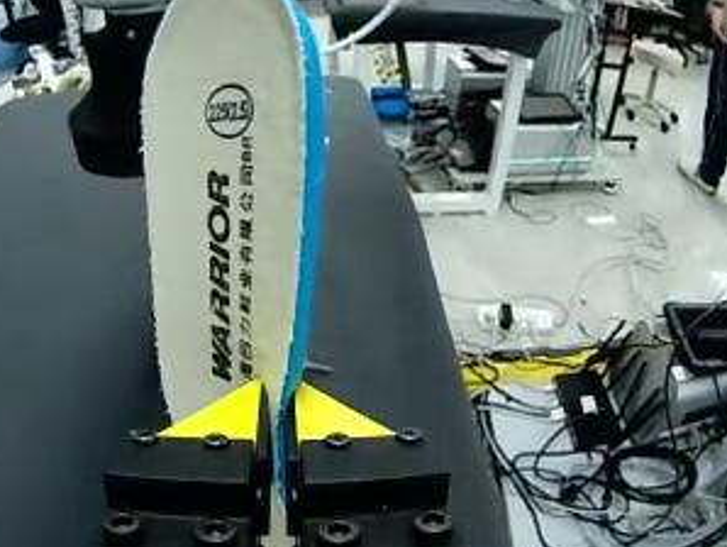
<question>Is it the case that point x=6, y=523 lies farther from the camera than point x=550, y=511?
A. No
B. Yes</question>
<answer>A.</answer>
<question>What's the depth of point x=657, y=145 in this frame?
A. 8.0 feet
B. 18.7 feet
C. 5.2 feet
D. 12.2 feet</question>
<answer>A.</answer>
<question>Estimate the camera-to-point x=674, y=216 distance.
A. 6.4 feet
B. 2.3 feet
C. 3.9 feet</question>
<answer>A.</answer>
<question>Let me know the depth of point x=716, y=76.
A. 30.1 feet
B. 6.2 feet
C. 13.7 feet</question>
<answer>B.</answer>
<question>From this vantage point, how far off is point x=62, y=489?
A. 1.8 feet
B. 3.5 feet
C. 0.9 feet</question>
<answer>C.</answer>
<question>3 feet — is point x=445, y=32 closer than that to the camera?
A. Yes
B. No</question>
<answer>B.</answer>
